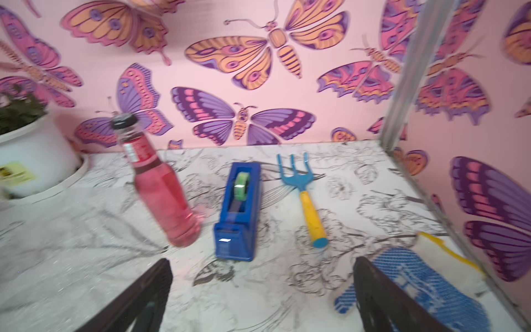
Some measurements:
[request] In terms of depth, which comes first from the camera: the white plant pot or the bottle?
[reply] The bottle is closer.
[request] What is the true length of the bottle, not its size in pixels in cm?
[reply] Approximately 20.9 cm.
